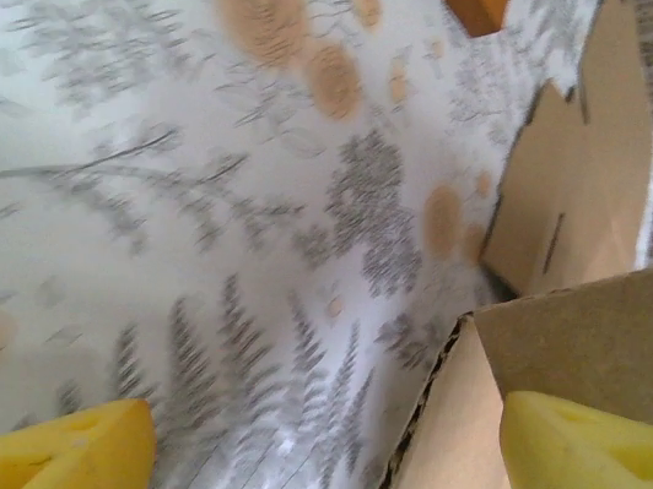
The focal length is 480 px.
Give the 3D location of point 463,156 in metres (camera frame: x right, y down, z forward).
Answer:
(0.077, -0.050, 0.271)

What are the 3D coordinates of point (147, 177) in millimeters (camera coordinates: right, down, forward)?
(-50, -19, 134)

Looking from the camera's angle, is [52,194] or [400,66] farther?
[400,66]

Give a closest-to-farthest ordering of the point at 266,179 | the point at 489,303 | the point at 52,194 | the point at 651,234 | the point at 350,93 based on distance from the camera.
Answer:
1. the point at 52,194
2. the point at 266,179
3. the point at 350,93
4. the point at 489,303
5. the point at 651,234

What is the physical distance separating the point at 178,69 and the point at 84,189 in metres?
0.045

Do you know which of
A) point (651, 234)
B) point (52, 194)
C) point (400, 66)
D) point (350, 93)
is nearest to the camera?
point (52, 194)

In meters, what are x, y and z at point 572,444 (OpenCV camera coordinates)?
(0.036, 0.029, 0.070)

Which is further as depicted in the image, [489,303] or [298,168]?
[489,303]

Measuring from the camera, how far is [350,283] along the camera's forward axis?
206 mm

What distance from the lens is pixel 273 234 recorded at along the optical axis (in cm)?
17.1

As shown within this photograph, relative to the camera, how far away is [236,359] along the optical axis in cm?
16.3

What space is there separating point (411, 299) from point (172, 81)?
0.157m

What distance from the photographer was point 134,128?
130mm

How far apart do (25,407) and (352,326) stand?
127 mm

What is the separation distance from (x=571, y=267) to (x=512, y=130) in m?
0.184

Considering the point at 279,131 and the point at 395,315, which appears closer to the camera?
the point at 279,131

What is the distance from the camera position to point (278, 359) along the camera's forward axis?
0.177 m

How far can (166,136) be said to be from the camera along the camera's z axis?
13.7 centimetres

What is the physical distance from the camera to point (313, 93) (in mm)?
179

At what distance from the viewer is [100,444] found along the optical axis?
0.243 feet

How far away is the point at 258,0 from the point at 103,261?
98mm

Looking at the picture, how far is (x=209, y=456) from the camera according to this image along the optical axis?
6.22 inches

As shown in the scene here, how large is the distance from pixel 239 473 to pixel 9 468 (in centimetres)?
10.9
